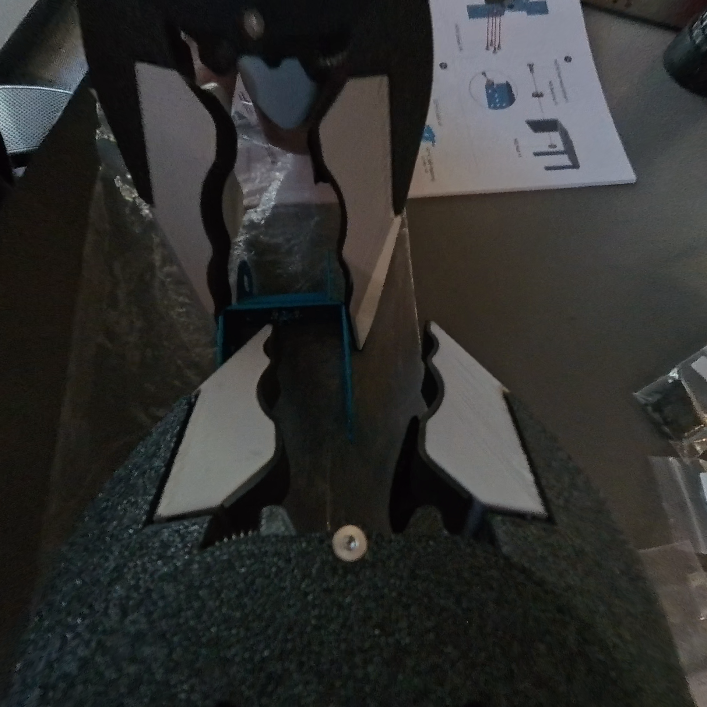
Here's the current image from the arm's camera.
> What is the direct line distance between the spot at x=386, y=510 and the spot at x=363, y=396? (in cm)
5.5 centimeters
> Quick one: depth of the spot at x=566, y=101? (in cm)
20.2 centimeters
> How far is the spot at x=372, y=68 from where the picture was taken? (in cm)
9.2 centimeters
